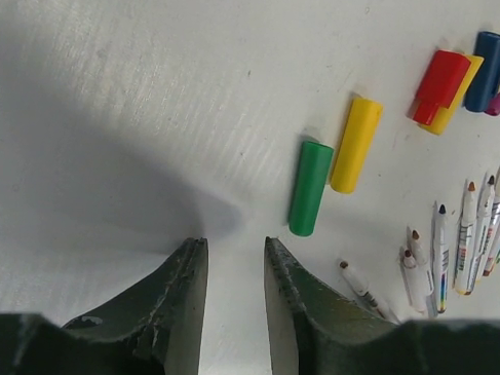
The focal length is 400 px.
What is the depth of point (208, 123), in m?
0.131
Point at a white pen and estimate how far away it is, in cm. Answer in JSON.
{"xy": [469, 215], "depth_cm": 28.8}
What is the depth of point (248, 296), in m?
0.184
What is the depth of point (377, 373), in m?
0.036
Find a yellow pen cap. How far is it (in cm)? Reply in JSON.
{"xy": [363, 117], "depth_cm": 16.4}
